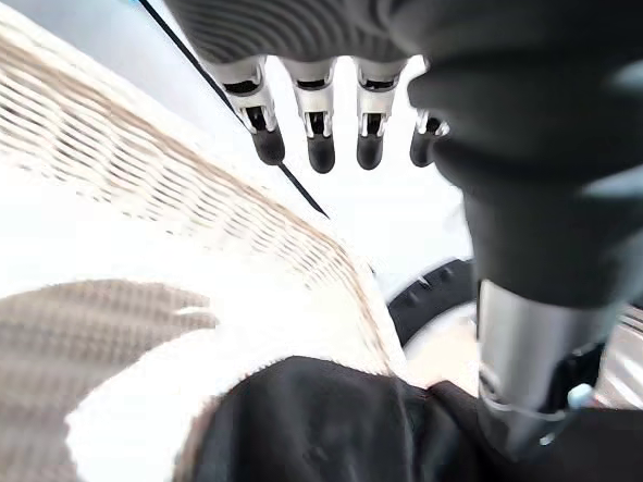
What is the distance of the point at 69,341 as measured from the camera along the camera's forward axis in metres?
0.144

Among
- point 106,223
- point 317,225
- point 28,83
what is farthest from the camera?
point 317,225

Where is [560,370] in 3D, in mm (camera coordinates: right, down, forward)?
(48, 26, 66)

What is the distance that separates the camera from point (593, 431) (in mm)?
121

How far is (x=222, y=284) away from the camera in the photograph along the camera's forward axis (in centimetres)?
22.9

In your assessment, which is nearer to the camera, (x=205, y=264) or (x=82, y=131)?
(x=82, y=131)

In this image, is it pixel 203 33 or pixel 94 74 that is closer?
pixel 203 33

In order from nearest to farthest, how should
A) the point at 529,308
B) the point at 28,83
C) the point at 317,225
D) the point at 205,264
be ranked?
the point at 529,308 < the point at 28,83 < the point at 205,264 < the point at 317,225

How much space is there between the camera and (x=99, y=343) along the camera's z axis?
15.2 centimetres

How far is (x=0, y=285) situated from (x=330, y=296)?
0.717 ft

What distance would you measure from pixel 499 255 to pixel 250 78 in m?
0.094

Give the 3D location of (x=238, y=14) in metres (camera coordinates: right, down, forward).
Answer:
(-0.017, -0.047, 0.074)

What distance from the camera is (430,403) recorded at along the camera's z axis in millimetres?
153

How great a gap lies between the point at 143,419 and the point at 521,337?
0.154m

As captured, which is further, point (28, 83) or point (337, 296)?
point (337, 296)

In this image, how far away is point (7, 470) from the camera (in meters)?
0.108

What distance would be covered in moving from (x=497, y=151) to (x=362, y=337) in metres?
0.241

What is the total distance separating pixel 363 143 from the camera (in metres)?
0.161

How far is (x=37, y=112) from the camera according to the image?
0.165 metres

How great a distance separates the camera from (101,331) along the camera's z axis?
0.156m

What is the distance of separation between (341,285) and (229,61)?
0.234 meters

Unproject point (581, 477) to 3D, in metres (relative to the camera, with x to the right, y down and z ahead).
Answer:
(0.090, 0.082, 0.112)

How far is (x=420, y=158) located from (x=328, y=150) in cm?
4.2
